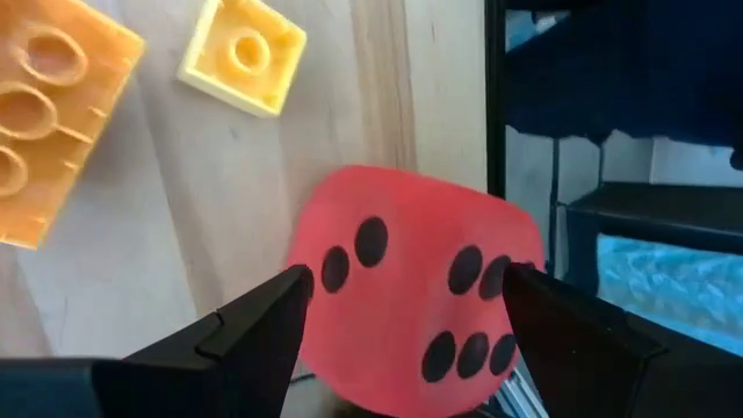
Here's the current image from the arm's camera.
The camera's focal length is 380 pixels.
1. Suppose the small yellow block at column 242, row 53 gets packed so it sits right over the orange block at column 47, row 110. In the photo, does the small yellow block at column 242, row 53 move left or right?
left
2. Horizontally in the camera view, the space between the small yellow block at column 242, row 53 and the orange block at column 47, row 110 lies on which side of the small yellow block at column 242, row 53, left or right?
left
